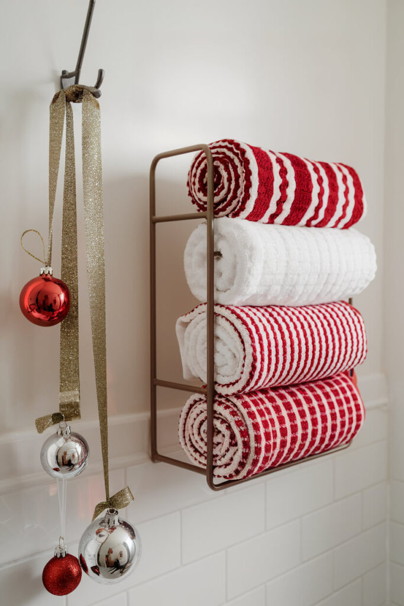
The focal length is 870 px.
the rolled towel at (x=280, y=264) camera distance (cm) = 112
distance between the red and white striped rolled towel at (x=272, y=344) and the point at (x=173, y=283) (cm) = 21
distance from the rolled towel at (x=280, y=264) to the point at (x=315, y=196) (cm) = 13
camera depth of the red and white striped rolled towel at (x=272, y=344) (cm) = 109
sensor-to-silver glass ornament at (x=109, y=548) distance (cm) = 99
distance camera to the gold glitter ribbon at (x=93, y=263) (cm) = 103
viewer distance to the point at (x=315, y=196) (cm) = 118
